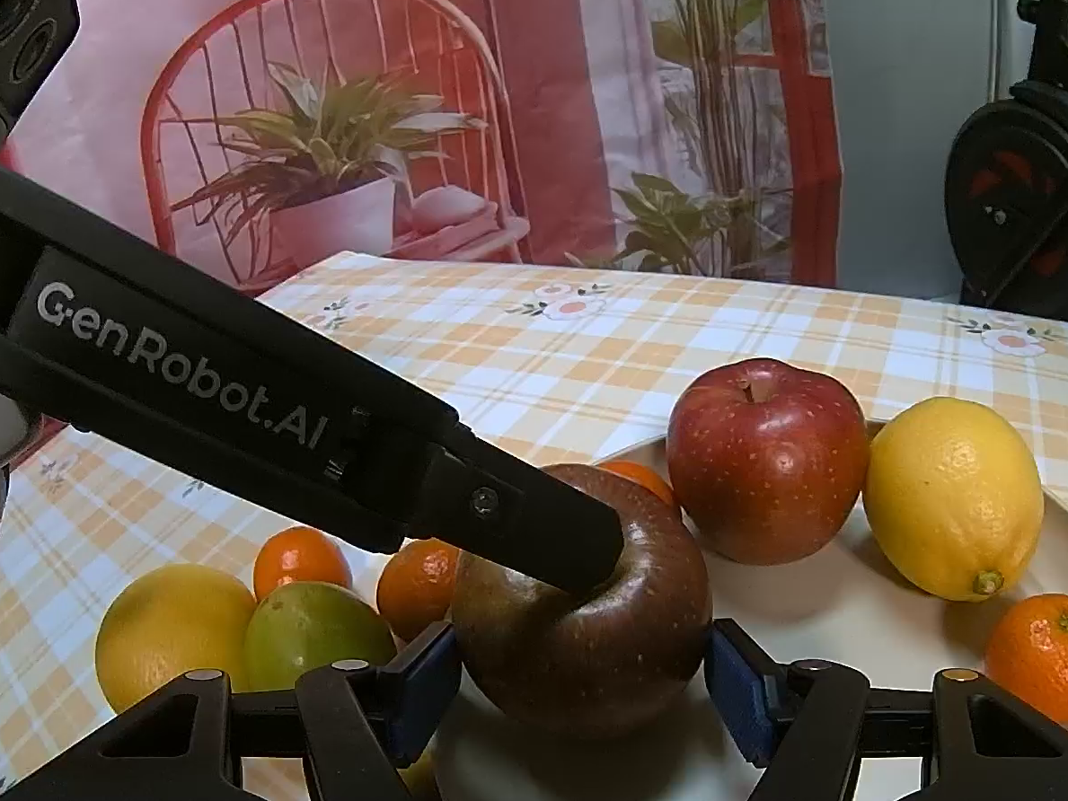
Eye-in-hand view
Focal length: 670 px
### I'm curious how wide the red apple located at (765,437) is. No need to be exact.
58 millimetres

### How far away from the viewer does the tangerine located at (1045,656) sit? No need to be exact.
131 millimetres

### Tell me the distance from the viewpoint to the black exercise bike. No need to be exact.
866 millimetres

### Which has the larger depth value, the beige round plate or the yellow lemon located at (955,490)?
the beige round plate

